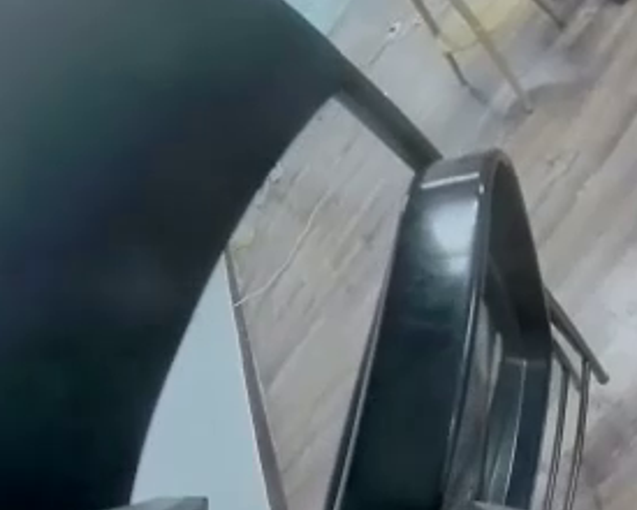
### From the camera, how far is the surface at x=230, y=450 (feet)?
3.9

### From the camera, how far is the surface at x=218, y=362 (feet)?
5.4

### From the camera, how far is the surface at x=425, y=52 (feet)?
6.1

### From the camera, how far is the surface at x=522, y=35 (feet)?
4.1

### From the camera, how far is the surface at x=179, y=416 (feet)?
3.9

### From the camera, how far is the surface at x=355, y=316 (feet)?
4.2

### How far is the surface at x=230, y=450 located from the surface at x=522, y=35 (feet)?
6.7

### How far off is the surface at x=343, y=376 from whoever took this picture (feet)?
3.9

